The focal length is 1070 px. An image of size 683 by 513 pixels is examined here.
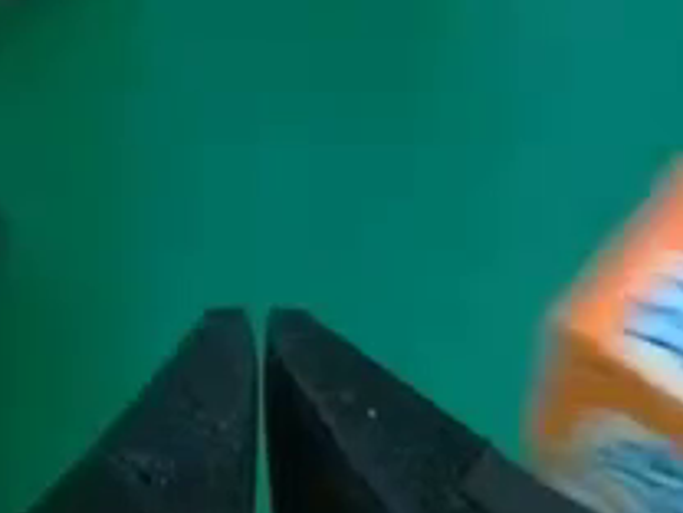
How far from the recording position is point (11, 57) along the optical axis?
1.183ft

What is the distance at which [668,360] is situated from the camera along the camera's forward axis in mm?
183

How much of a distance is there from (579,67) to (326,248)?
98mm

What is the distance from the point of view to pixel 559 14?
13.89 inches

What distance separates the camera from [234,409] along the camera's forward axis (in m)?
0.081

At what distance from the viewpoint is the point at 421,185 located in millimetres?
333

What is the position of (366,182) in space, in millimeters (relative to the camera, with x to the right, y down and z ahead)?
(6, -23, 334)

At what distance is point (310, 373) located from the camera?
0.090 metres

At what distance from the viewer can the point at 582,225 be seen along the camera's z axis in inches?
12.77

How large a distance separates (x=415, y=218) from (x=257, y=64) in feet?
0.250

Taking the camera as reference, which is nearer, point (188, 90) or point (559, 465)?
point (559, 465)

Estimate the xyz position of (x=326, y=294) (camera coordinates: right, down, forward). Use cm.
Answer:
(-0.6, 1.1, 32.1)

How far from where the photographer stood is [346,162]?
337 millimetres

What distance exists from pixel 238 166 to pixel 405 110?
5.6 centimetres

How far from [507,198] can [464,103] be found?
0.115 feet

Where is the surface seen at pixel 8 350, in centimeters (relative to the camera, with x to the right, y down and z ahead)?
(-10.3, 2.9, 32.0)

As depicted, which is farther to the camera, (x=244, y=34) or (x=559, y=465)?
(x=244, y=34)

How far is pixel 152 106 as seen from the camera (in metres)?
0.350

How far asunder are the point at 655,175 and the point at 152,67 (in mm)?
162

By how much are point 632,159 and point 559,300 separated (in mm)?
50
